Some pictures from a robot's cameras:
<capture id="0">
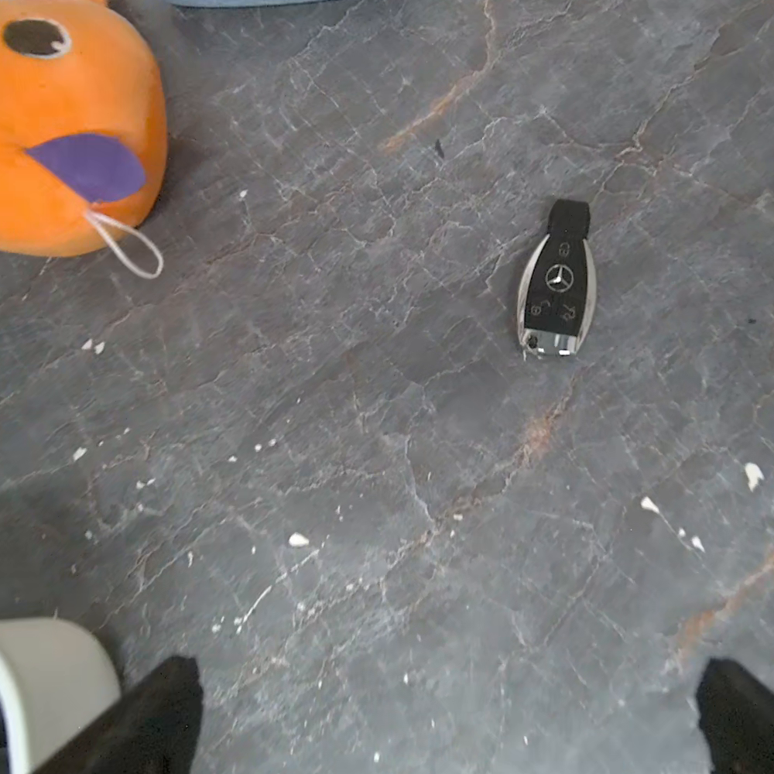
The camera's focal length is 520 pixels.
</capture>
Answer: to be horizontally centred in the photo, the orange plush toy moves right.
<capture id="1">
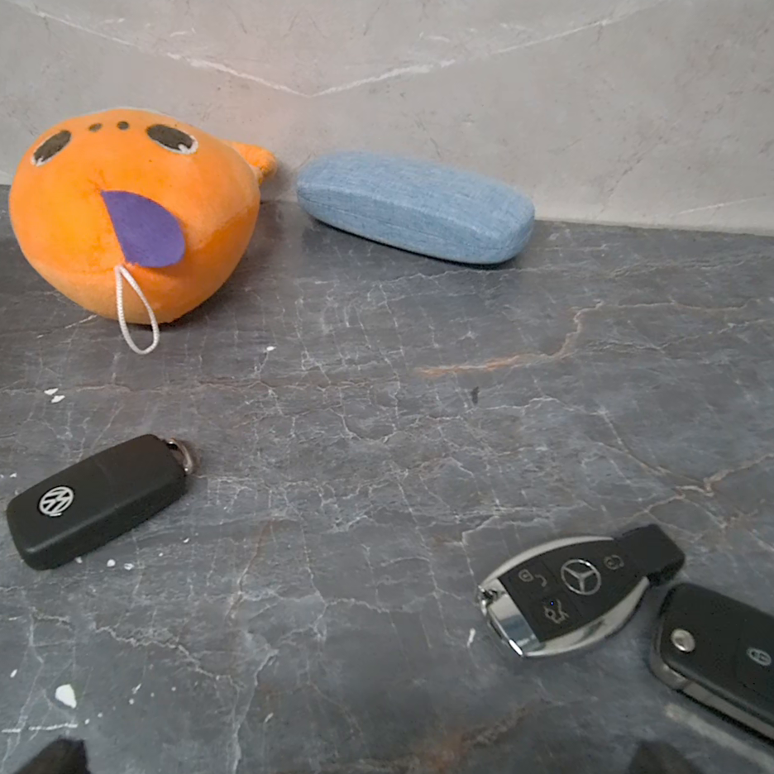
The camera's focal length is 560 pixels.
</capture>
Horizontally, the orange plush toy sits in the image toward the left.
